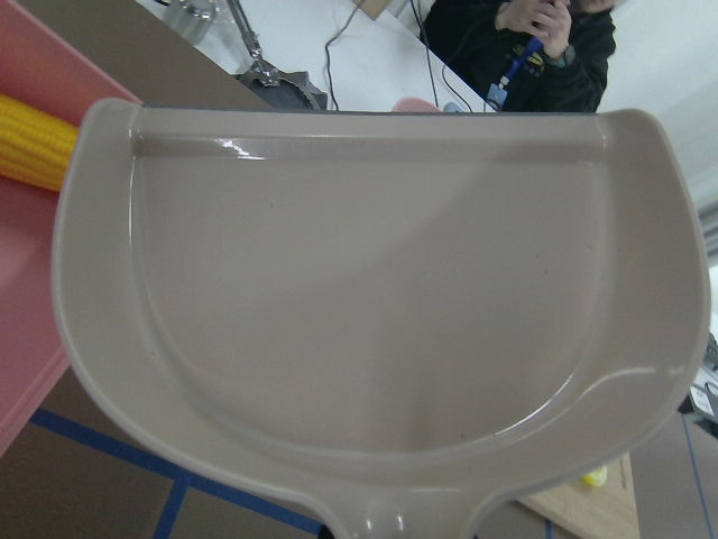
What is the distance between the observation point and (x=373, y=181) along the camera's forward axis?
231 mm

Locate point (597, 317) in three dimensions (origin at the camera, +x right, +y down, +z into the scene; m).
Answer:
(0.102, 0.019, 0.224)

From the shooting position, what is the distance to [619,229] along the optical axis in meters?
0.233

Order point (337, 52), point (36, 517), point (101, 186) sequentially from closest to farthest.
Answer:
point (101, 186), point (36, 517), point (337, 52)

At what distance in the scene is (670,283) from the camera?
0.212m

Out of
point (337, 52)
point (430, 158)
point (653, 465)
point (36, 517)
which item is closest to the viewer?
point (430, 158)

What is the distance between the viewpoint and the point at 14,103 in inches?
13.31

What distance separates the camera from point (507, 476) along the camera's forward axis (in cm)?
18.1

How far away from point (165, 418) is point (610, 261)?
19.4cm

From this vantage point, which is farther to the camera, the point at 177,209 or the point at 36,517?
the point at 36,517

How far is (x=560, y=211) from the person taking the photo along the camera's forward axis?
235 mm

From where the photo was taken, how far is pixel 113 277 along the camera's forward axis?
207mm

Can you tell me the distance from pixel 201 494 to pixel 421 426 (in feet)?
0.731

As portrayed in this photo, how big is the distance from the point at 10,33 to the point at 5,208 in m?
0.114

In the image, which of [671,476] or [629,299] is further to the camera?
[671,476]

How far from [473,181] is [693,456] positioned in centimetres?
89.5

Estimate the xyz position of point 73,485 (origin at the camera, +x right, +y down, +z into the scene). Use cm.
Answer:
(-17.3, 12.9, 31.5)

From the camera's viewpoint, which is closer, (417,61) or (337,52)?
(337,52)

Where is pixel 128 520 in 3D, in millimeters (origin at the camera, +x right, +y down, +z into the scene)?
(-144, 154, 324)

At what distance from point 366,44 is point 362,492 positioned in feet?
3.344

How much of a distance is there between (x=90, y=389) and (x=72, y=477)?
18.5 centimetres

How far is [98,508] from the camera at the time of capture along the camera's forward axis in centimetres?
31.7

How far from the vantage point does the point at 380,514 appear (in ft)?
0.553
